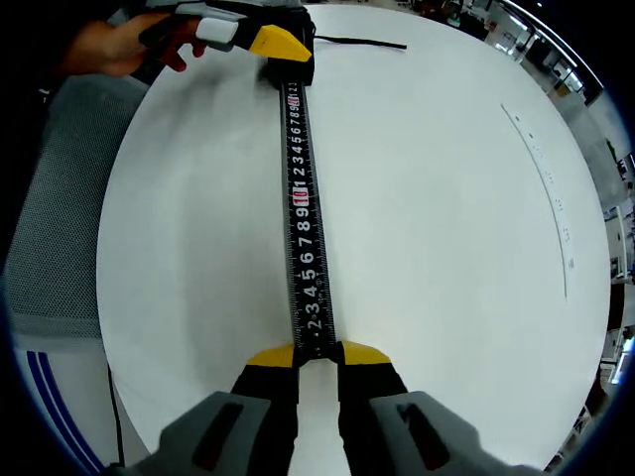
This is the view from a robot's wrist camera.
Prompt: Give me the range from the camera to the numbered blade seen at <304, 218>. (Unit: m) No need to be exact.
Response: It's about 0.13 m away.

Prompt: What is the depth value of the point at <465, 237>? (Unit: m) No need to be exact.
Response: 0.13 m.

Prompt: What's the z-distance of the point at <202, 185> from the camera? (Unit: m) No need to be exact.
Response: About 0.15 m.

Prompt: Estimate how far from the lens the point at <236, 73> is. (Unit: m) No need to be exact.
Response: It's about 0.18 m away.

